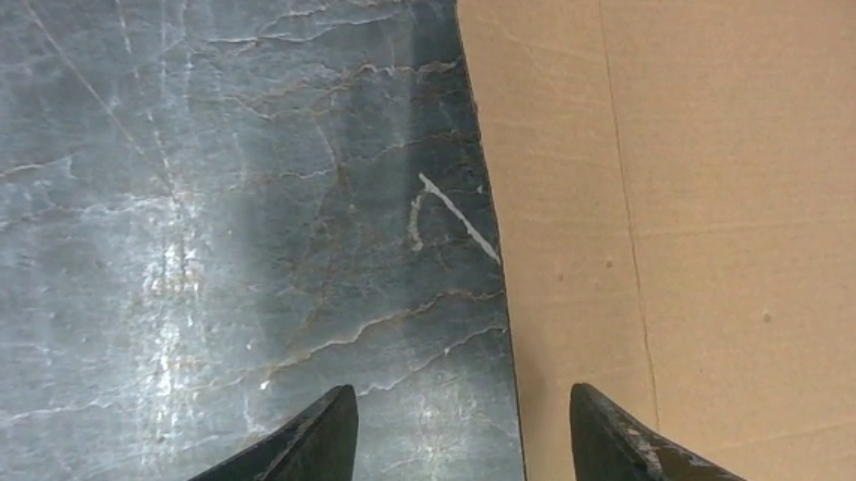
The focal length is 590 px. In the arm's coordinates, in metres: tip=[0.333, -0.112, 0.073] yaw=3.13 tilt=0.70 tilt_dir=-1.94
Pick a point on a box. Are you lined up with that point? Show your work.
Box: at (710, 132)
Spot straight below the gripper: (408, 340)
Offset right in the picture ≈ 0.099 m
Offset up in the picture ≈ 0.070 m
Picture right, in the arm's axes = (cos(yaw), sin(yaw)) = (cos(3.13), sin(3.13)) = (-1.000, 0.012)
Picture up, in the arm's axes = (-sin(yaw), cos(yaw)) = (-0.012, -1.000)
Move = offset right × picture right + offset up × picture up = 0.099 × (-1.000, 0.012) + 0.070 × (-0.012, -1.000) = (-0.100, -0.069) m
Target = tip + move = (0.333, -0.112) + (-0.100, -0.069) = (0.233, -0.181) m
Distance to move = √((-0.100)² + (-0.069)²) = 0.121 m
Lined up (within 0.02 m)? 0.121 ≥ 0.02, so no
